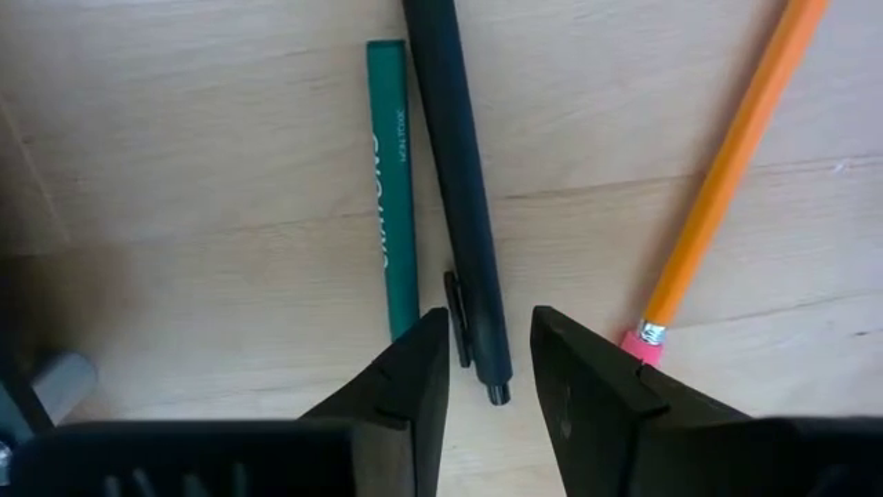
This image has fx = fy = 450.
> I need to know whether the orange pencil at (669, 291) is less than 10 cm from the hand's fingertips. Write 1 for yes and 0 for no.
1
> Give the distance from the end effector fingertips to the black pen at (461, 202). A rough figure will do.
Something like 3 cm.
